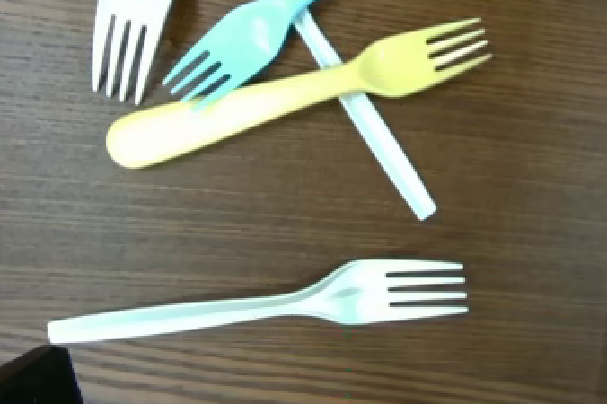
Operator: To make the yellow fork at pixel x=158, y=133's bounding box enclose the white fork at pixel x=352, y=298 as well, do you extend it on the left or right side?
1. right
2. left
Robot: 1.
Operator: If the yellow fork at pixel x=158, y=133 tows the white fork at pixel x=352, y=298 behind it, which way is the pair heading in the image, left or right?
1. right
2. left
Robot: 2.
